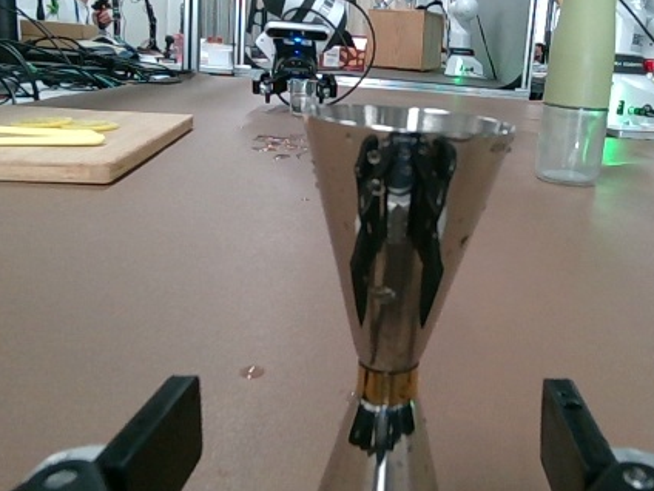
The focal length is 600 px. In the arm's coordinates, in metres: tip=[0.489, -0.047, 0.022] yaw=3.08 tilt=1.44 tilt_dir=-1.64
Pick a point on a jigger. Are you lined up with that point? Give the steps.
Jigger: at (403, 173)
Going straight down, the gripper lands at: (373, 390)
Gap right in the image: about 0.005 m
Gap up in the image: about -0.036 m (measured in the arm's xy plane; from this camera angle, the point appears above the landing spot)
Image right, in the arm's axes = (cos(yaw), sin(yaw)) = (cos(3.08), sin(3.08)) = (-0.998, 0.062)
Image up, in the arm's axes = (-sin(yaw), cos(yaw)) = (-0.062, -0.998)
Move = gap right * image right + gap up * image up = 0.005 * (-0.998, 0.062) + (-0.036) * (-0.062, -0.998) = (-0.003, 0.036) m
Target = tip + move = (0.489, -0.047) + (-0.003, 0.036) = (0.486, -0.011) m
Length of the move = sqrt((-0.003)^2 + 0.036^2) = 0.036 m
Lined up (within 0.02 m)? 0.036 >= 0.02, so no
